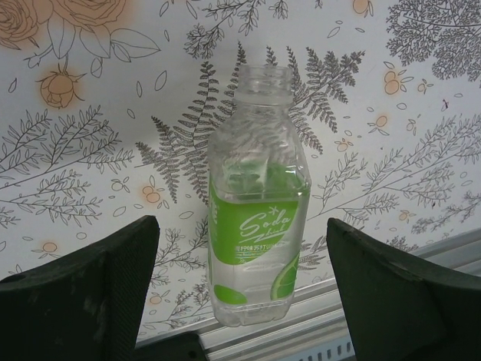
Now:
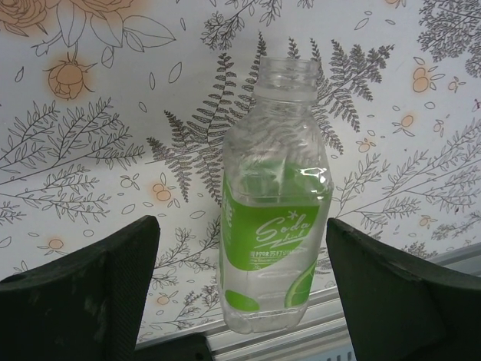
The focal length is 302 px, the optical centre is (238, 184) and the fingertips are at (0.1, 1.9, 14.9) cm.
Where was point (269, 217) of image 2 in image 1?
[251, 213]
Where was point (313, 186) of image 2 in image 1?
[293, 183]
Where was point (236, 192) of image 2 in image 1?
[221, 191]
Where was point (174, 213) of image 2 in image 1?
[164, 214]
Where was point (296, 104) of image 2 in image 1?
[274, 107]
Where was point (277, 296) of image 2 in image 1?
[263, 289]
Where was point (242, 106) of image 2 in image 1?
[225, 110]
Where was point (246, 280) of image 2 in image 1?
[233, 274]
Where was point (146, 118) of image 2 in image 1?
[134, 124]
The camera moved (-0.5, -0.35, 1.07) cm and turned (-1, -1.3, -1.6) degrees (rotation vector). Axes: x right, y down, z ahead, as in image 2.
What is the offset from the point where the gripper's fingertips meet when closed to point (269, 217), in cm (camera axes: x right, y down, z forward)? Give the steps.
Match in image 1: (251, 213)
Lens distortion: small
With the camera's turn undone = (251, 213) rotated by (1, 1.3, 1.6) degrees = (257, 208)
Shift in x = 257 − 269 = -12 px
Pixels from centre = 257 − 238 = 19 px
Depth = (focal length × move right − pixels from centre × move ahead) / shift = (302 × (-0.5) − 19 × 1.07) / (-12) = (-151 − 20.33) / (-12) = -171.33 / (-12) = 14.3 cm
Right of the camera = (x − centre x) × depth / focal length = (269 − 238) × 14.3 / 302 = 1.5 cm
Down from the camera = (y − centre y) × depth / focal length = (217 − 184) × 14.3 / 302 = 1.6 cm
Offset = (right, down, depth) − fingertips = (1.5, 1.6, 14.3) − (0.1, 1.9, 14.9) = (1.4, -0.3, -0.6) cm
Between the fingers? yes
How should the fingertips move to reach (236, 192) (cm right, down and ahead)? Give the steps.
Match in image 1: (221, 191)
Lens distortion: small
With the camera's turn undone = (221, 191) rotated by (1, 1.3, 1.6) degrees = (228, 185)
Shift in x = 228 − 236 = -8 px, too small to triangulate
Depth by eye ≈ 15.0 cm
Right of the camera = (x − centre x) × depth / focal length = (236 − 238) × 15.0 / 302 = -0.1 cm
Down from the camera = (y − centre y) × depth / focal length = (192 − 184) × 15.0 / 302 = 0.4 cm
Offset = (right, down, depth) − fingertips = (-0.1, 0.4, 15.0) − (0.1, 1.9, 14.9) = (-0.2, -1.5, 0.1) cm
Between the fingers? maybe
